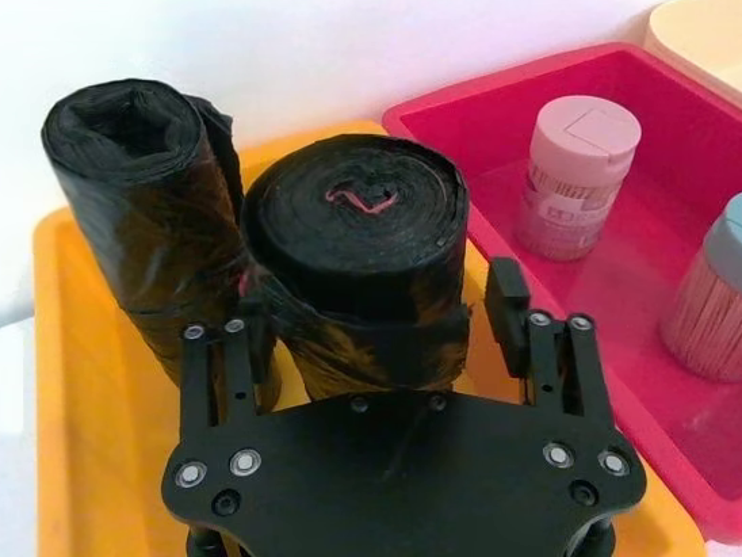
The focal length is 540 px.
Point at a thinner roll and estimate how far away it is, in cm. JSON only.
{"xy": [140, 176], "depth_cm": 12.9}
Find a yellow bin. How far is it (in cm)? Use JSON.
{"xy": [73, 354], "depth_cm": 21.5}
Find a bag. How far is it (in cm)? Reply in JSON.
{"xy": [356, 199], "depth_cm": 11.2}
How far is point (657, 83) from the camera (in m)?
0.335
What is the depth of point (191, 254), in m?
0.156
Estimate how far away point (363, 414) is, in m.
0.113
